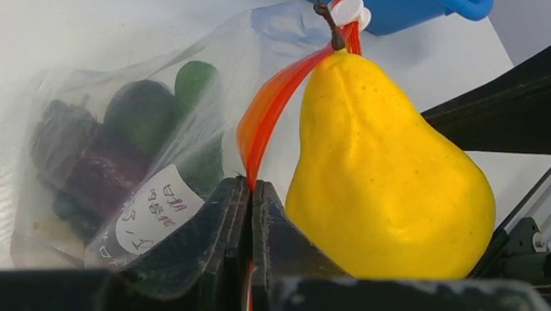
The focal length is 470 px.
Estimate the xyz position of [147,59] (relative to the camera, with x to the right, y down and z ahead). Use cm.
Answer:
(-11.0, -8.2, 39.7)

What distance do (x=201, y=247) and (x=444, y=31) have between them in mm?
621

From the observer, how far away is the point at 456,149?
0.512 feet

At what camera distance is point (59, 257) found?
321mm

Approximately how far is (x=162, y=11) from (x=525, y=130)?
32.8 cm

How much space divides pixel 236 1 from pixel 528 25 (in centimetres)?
47.8

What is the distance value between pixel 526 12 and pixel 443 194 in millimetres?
668

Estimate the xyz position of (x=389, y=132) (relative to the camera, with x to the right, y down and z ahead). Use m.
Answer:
(0.037, -0.008, 0.151)

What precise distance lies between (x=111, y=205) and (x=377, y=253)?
0.236 meters

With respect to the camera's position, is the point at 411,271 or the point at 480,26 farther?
the point at 480,26

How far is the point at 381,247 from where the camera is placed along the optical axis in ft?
0.459

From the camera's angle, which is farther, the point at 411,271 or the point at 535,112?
the point at 535,112

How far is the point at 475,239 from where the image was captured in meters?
0.146

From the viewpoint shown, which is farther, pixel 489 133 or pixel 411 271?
pixel 489 133

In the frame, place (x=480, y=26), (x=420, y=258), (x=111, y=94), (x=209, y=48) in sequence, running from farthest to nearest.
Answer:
(x=480, y=26)
(x=209, y=48)
(x=111, y=94)
(x=420, y=258)

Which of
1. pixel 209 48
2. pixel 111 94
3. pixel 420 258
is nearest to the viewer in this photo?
pixel 420 258

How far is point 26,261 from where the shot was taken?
31.5 centimetres

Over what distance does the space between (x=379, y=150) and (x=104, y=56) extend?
0.298 meters

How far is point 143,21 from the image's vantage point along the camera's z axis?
40.2cm

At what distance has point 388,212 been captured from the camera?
0.141 meters

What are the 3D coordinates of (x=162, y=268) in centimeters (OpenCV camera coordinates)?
(-1.9, 1.9, 7.9)

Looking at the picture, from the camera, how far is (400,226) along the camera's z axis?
140 mm

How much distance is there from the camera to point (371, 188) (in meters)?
0.144
